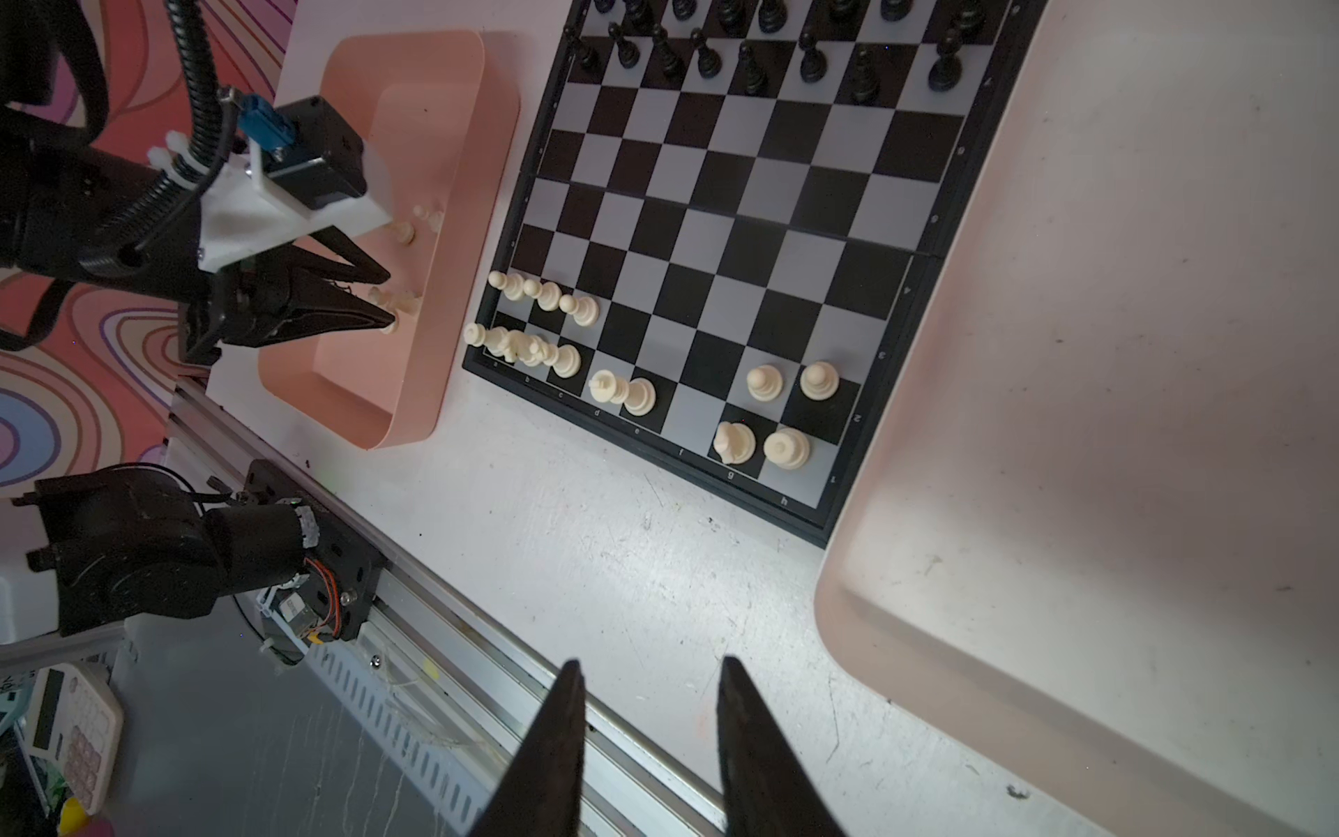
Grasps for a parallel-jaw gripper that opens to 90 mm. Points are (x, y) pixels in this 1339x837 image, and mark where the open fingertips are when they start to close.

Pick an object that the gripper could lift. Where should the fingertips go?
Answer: [[582, 340], [590, 281]]

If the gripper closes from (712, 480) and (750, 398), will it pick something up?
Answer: Yes

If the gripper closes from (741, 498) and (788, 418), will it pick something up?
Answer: No

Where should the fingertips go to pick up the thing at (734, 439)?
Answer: [[731, 384], [739, 501]]

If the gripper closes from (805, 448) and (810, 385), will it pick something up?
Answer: No

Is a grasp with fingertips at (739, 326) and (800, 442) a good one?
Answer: No

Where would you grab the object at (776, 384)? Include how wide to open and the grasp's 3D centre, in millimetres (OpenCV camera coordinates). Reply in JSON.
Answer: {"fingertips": [[729, 386], [801, 379]], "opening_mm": 34, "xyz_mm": [55, -14, 219]}

